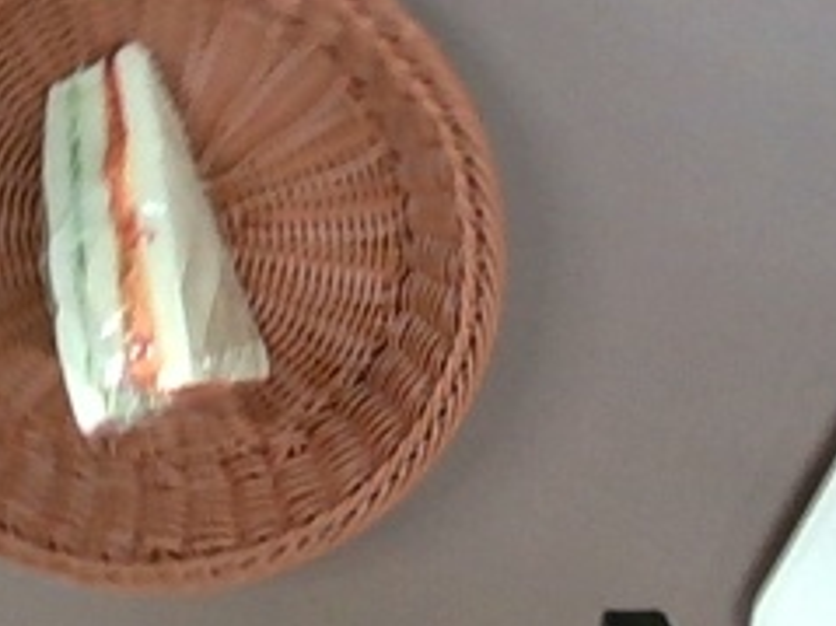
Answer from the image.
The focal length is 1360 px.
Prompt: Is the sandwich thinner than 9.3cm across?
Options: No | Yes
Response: Yes

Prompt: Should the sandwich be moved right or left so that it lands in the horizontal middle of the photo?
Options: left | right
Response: right

